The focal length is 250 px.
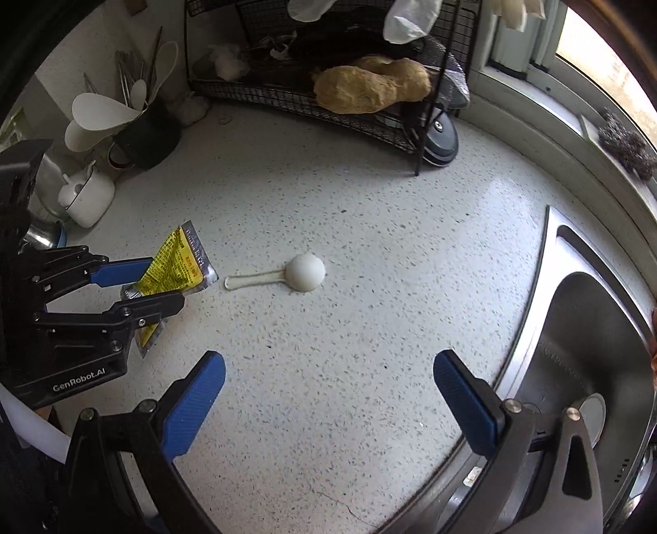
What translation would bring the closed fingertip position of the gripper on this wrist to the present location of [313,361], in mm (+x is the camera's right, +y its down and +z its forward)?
(-13, 22, 44)

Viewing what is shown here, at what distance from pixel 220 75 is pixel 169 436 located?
1.178 feet

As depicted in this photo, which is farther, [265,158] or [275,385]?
[265,158]

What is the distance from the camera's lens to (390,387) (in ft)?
0.533

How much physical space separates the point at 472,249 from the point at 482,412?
0.159 m

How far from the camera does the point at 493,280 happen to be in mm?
177

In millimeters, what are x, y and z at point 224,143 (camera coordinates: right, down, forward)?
(-130, -167, 258)

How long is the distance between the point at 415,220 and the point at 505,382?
0.501ft

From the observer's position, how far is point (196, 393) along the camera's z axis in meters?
0.077

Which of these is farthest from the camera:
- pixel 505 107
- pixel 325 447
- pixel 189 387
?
pixel 505 107

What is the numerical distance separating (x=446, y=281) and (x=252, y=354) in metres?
0.159

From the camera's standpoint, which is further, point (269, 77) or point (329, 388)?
point (269, 77)

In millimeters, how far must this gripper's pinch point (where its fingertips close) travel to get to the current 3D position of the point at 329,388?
55

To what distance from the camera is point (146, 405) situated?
0.060 metres

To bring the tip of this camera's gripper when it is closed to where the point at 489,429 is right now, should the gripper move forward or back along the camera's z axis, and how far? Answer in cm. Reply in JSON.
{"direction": "back", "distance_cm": 7.4}

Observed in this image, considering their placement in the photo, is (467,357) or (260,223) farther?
(260,223)

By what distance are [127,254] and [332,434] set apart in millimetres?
290

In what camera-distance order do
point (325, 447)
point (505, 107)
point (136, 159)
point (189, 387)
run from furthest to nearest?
point (136, 159), point (505, 107), point (325, 447), point (189, 387)

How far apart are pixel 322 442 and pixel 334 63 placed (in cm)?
30.8

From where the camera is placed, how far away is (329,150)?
0.763ft

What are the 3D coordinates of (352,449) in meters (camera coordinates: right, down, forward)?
(0.016, 0.122, 0.150)

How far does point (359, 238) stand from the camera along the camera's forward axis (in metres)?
0.199

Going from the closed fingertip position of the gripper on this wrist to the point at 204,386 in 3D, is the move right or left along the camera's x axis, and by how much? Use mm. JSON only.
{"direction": "left", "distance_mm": 51}

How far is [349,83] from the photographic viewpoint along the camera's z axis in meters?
0.142

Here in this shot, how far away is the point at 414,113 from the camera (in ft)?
0.578

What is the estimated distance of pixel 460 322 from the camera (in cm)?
17.1

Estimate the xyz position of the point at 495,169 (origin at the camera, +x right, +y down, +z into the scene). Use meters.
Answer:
(0.178, -0.120, 0.210)
